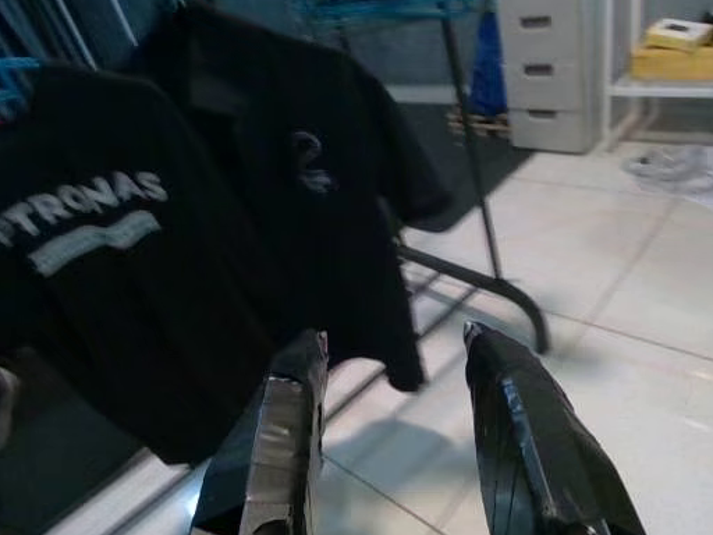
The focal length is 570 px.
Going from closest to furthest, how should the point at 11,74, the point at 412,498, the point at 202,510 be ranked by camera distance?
the point at 202,510
the point at 11,74
the point at 412,498

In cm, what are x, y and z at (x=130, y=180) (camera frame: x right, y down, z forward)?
(-23.4, -9.0, 58.5)

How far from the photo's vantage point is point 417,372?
0.83 metres

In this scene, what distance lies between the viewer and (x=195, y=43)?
1.933 feet

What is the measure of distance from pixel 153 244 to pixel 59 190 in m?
0.11

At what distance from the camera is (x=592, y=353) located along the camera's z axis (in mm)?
1051

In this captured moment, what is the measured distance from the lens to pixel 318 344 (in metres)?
0.10

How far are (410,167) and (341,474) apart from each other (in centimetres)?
57.6

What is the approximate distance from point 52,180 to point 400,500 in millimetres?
683

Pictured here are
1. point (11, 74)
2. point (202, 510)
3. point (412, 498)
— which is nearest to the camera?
point (202, 510)

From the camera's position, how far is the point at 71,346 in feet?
2.23

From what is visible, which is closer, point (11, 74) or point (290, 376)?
point (290, 376)

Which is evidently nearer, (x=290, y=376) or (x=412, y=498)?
(x=290, y=376)

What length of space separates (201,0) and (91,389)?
473 mm

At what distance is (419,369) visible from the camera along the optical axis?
835 millimetres

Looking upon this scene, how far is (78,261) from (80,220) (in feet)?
0.15

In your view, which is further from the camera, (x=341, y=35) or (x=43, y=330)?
(x=341, y=35)

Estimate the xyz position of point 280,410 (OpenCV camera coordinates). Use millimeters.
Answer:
(-10, 19, 78)

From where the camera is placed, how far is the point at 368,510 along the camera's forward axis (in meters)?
0.91

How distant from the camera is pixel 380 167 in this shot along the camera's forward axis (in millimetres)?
662

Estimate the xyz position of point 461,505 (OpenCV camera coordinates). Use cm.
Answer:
(16.1, 36.5, 87.9)

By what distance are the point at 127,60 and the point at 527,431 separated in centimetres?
65.6

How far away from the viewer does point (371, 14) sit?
813 mm
